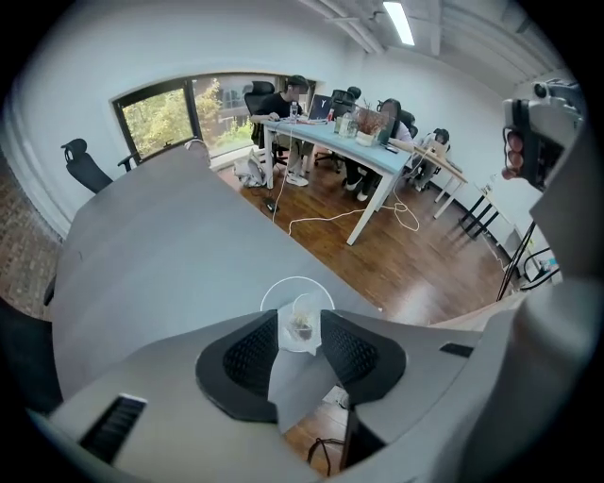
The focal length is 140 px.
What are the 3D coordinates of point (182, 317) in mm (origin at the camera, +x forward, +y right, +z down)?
(179, -193, 128)

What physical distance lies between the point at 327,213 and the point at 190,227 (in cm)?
135.9

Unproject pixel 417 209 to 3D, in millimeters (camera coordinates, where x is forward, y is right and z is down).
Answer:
(1901, 1917, -496)

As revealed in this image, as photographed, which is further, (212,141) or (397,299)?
(212,141)

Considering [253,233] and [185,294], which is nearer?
[185,294]

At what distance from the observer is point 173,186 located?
15.17 inches

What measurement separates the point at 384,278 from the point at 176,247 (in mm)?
1367

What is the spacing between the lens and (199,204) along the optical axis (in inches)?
13.36

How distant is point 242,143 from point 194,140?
86.7 cm

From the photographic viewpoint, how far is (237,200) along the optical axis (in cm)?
35.9

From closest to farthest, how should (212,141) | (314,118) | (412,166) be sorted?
(314,118), (212,141), (412,166)

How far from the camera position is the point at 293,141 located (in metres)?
1.274

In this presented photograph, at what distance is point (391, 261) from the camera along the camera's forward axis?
123.3 cm

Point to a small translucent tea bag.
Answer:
(300, 327)

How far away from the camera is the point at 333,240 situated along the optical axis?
1.293 metres

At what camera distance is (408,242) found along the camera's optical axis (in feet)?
4.650

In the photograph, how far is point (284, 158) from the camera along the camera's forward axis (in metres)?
1.906

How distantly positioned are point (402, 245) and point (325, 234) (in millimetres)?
912
